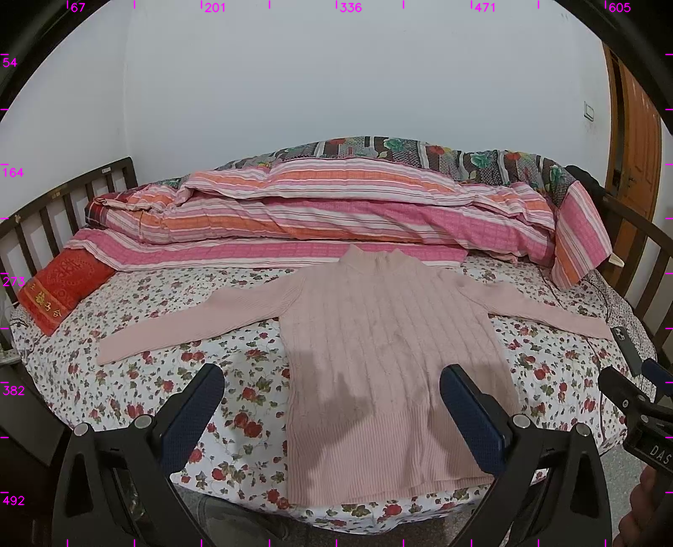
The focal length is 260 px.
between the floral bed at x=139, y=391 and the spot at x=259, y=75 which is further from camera the spot at x=259, y=75
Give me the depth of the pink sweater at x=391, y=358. 0.356 metres
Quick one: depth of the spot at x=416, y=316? 0.434 metres
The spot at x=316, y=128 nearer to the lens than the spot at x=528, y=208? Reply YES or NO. NO
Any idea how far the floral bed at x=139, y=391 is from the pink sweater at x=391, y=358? 0.394 metres
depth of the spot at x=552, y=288 0.523 metres
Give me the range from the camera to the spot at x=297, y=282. 0.529 metres
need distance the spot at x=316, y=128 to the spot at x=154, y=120 0.752 metres
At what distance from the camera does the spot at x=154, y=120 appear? 0.737 metres
